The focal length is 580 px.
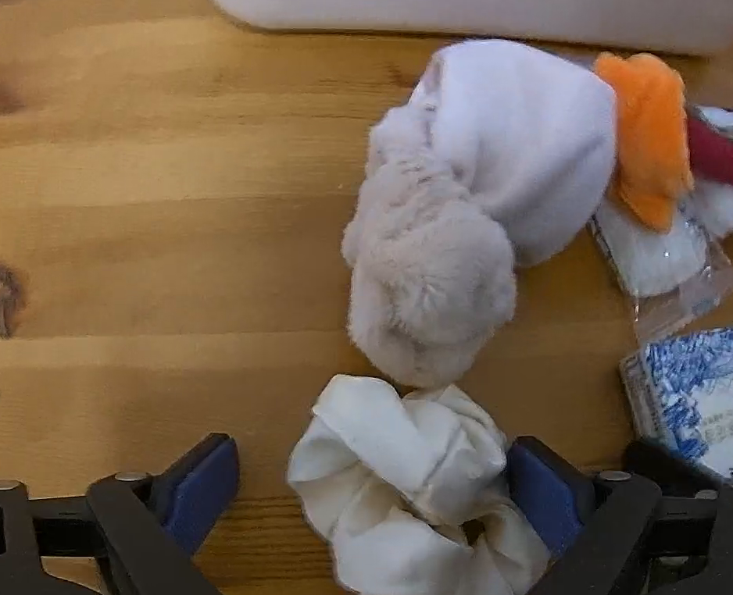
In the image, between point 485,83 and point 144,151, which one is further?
point 144,151

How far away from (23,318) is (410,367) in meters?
0.131

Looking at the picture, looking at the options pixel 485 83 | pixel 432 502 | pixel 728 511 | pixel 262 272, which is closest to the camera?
pixel 728 511

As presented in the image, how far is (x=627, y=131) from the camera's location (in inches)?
6.51

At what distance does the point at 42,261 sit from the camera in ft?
0.594

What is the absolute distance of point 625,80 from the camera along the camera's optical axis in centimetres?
16.2

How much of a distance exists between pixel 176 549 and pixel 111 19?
0.242m

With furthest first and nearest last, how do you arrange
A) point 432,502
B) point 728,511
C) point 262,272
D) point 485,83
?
1. point 262,272
2. point 485,83
3. point 432,502
4. point 728,511

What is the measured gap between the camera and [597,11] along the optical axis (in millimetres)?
226

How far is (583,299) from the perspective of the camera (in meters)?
0.202

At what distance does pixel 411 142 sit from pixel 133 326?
0.104m

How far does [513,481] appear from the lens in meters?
0.128

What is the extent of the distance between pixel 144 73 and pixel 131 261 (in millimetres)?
88

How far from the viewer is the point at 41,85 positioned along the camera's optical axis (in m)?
0.208

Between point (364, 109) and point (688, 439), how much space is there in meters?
0.169

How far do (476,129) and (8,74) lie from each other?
0.670 ft

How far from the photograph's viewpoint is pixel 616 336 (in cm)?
19.8

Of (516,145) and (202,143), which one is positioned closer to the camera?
(516,145)

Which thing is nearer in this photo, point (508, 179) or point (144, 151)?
point (508, 179)

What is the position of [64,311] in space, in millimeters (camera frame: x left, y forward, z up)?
(101, 176, -4)

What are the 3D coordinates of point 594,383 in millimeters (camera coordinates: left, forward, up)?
(-79, 190, -30)

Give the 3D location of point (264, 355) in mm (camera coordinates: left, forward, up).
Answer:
(32, 181, -18)

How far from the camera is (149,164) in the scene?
0.661 feet
